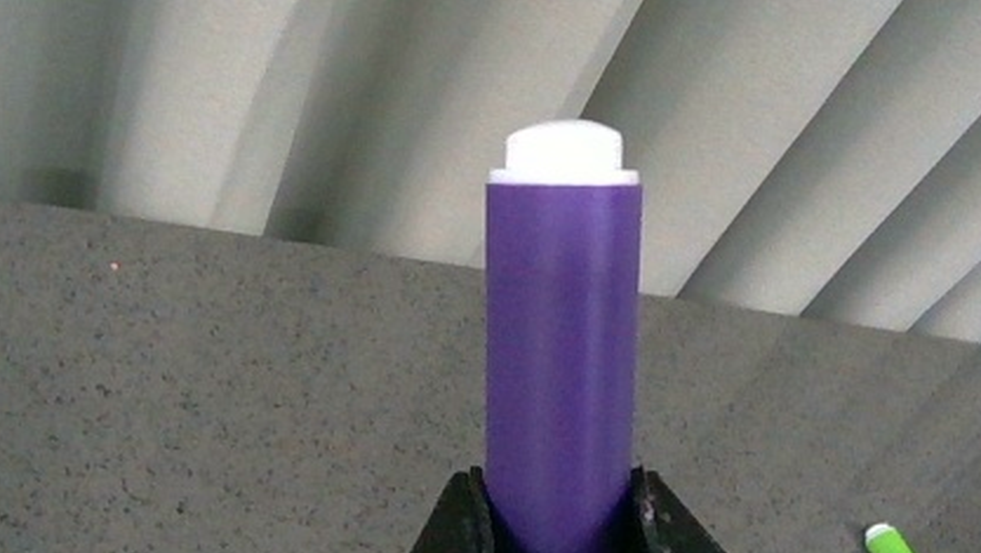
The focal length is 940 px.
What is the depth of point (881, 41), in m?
0.481
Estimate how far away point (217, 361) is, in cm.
36.9
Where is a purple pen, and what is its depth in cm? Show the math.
Pixel: (563, 198)
Opposite edges: (487, 491), (624, 492)
Span in the image = sqrt((624 - 487)^2 + (492 - 491)^2) = 137 px
Real span ≈ 1.3 cm
Depth = focal length * real span / span in the image = 940 * 1.3 / 137 = 8.9 cm
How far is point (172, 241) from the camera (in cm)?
41.2
